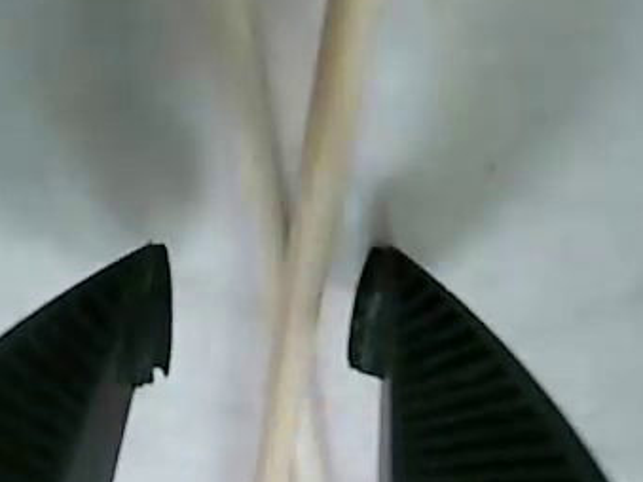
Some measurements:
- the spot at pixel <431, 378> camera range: 11 centimeters
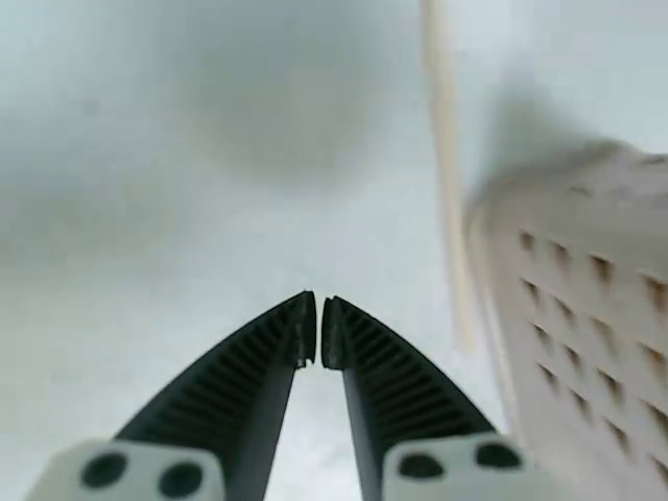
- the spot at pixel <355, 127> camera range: 17 centimeters
